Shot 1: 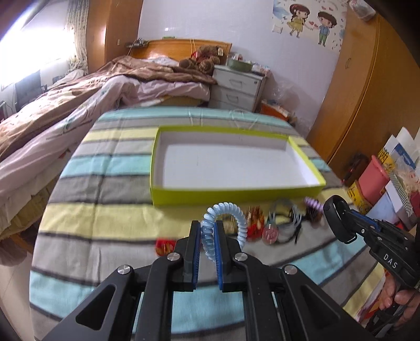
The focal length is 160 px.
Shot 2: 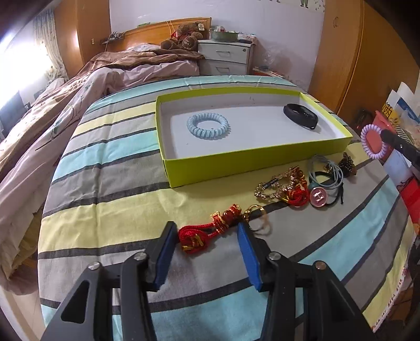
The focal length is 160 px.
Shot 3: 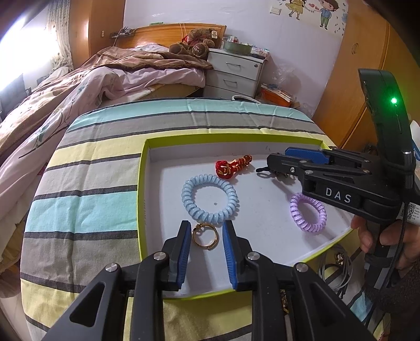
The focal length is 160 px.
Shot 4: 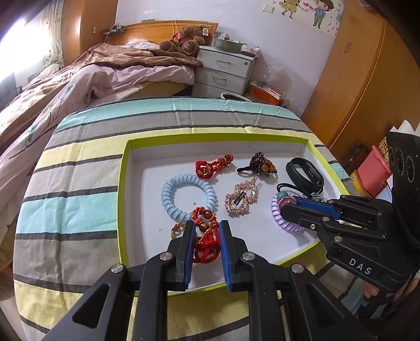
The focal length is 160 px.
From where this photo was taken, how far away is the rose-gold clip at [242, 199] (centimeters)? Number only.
17.0
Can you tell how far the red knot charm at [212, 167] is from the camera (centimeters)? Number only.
17.3
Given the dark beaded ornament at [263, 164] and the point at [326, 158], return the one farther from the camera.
point at [326, 158]
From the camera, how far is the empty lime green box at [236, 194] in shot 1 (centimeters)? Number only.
19.2
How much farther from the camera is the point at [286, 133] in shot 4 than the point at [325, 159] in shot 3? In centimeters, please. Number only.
15.0
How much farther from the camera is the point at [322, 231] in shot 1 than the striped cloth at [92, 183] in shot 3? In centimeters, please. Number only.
5.0
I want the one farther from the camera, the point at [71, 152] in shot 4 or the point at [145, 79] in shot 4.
point at [145, 79] in shot 4
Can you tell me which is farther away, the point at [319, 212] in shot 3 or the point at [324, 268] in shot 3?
point at [319, 212] in shot 3
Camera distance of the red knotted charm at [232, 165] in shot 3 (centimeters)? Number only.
18.2
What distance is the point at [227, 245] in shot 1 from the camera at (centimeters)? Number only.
9.0
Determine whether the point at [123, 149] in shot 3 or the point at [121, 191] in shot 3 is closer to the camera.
point at [121, 191] in shot 3
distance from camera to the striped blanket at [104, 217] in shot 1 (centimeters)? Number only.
16.2
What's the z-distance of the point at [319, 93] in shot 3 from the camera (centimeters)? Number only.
109.8
